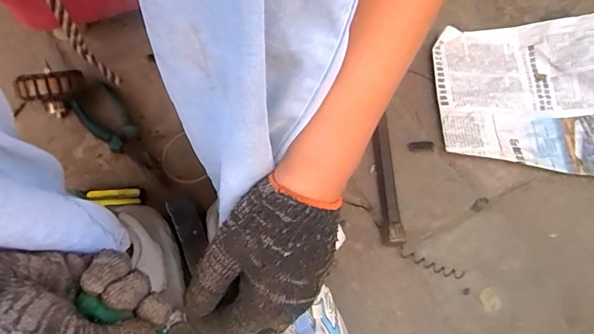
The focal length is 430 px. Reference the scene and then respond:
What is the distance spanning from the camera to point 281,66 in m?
0.234

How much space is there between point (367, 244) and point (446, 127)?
0.176 meters

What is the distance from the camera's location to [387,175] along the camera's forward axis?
19.44 inches

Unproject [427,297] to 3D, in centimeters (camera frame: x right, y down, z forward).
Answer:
(13.7, 13.7, 44.8)

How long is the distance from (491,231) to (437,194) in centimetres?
7.0

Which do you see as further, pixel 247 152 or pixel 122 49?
pixel 122 49

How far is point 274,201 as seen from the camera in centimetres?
26.8

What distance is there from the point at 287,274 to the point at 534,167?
1.240ft

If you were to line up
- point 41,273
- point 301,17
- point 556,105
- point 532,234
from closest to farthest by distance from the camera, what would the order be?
1. point 301,17
2. point 41,273
3. point 532,234
4. point 556,105

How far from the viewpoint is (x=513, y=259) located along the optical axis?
457 mm

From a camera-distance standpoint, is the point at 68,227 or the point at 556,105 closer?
the point at 68,227

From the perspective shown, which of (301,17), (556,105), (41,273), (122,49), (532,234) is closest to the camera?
(301,17)

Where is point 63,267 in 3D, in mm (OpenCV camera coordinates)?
(-143, 61, 261)

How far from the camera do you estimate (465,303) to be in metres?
0.444

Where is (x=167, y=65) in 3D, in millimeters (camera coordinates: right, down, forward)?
(-72, -57, 238)

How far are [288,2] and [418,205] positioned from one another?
0.346 metres

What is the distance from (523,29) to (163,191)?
51.5 cm

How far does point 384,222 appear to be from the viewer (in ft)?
1.586

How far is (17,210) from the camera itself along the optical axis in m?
0.232

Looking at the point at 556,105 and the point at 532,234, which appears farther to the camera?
the point at 556,105

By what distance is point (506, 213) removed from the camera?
49.1cm

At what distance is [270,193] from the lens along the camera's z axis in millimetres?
270

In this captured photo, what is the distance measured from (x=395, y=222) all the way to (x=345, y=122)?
0.767 ft
